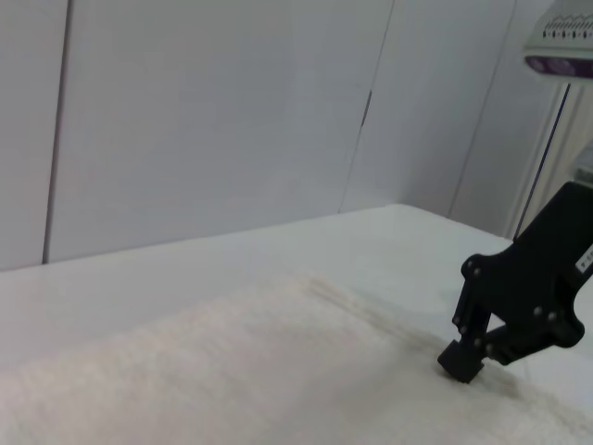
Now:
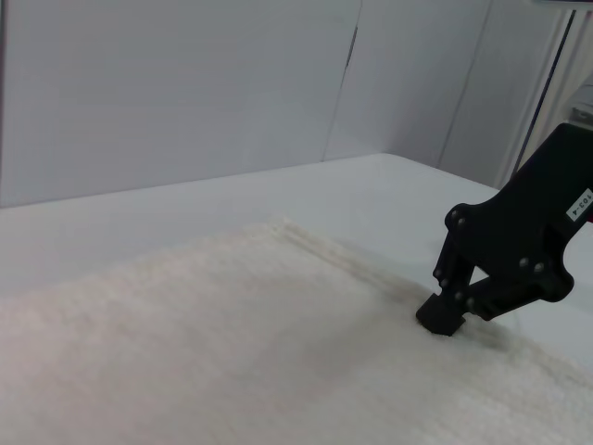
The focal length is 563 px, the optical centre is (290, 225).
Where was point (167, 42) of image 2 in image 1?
[202, 112]
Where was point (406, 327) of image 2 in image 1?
[427, 376]
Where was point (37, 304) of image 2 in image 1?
[92, 356]
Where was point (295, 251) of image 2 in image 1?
[320, 303]
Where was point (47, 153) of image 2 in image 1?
[94, 215]
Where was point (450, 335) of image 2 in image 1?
[469, 382]
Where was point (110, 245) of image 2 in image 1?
[151, 299]
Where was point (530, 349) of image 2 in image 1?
[546, 397]
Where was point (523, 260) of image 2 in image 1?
[536, 309]
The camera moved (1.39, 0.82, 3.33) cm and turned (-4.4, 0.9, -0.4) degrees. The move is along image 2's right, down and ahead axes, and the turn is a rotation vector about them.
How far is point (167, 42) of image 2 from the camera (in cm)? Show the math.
Same point in image 1: (202, 112)
Lens distortion: small
Without the rotation = (202, 112) rotated by (4.4, -0.9, 0.4) degrees = (192, 65)
Shift in x = 192 - 167 = 25 px
Pixels from centre = 192 - 290 = -98 px
Depth = (focal length * move right - pixels from centre * move ahead) / shift = (563 * 1.39 - (-98) * 3.33) / 25 = (782.57 - (-326.34)) / 25 = 1108.91 / 25 = 44.4 cm
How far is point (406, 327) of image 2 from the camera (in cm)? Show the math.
Same point in image 1: (427, 376)
Lens distortion: small
Without the rotation = (427, 376) rotated by (4.4, -0.9, 0.4) degrees = (414, 331)
Shift in x = 414 - 406 = 8 px, too small to triangulate
Depth: about 37.2 cm
